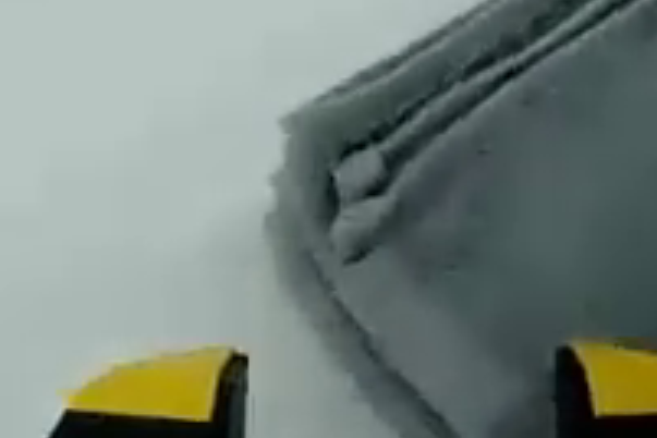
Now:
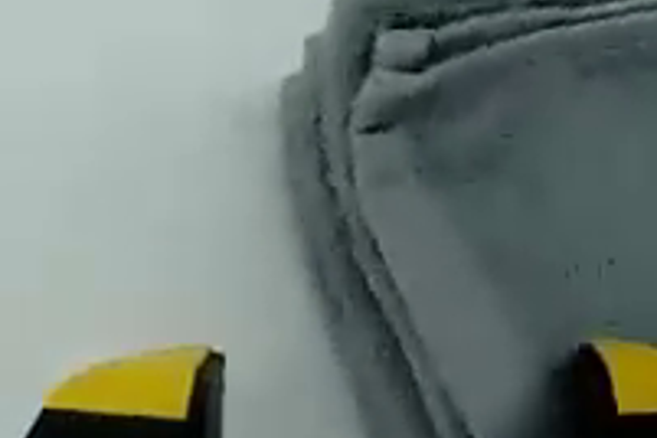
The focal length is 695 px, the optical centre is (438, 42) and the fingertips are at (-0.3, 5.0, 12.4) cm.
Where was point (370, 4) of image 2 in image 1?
[319, 145]
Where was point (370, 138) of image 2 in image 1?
[356, 266]
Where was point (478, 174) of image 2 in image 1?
[459, 260]
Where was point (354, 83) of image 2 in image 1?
[327, 219]
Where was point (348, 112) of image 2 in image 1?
[329, 245]
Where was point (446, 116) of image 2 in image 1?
[415, 218]
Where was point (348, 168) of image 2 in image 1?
[358, 286]
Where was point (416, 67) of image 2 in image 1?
[378, 188]
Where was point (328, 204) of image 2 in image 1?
[340, 316]
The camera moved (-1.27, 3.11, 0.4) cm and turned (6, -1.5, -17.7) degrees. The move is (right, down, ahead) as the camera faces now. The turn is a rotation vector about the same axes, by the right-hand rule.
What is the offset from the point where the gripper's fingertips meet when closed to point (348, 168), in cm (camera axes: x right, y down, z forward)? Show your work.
Same point in image 1: (358, 286)
Lens distortion: small
Corrected for the turn = (358, 286) rotated by (-6, 1.5, 17.7) degrees = (289, 334)
Disparity in y = 334 - 168 = 166 px
Pixels from centre = 334 - 42 = 292 px
Depth = (focal length * move down - pixels from centre * move ahead) / disparity = (695 * 3.11 - 292 * 0.4) / 166 = (2161.45 - 116.8) / 166 = 2044.65 / 166 = 12.3 cm
Right of the camera = (x - centre x) * depth / focal length = (348 - 438) * 12.3 / 695 = -1.6 cm
Down from the camera = (y - centre y) * depth / focal length = (168 - 42) * 12.3 / 695 = 2.2 cm
Offset = (right, down, depth) - fingertips = (-1.6, 2.2, 12.3) - (-0.3, 5.0, 12.4) = (-1.3, -2.8, -0.1) cm
Between the fingers? no
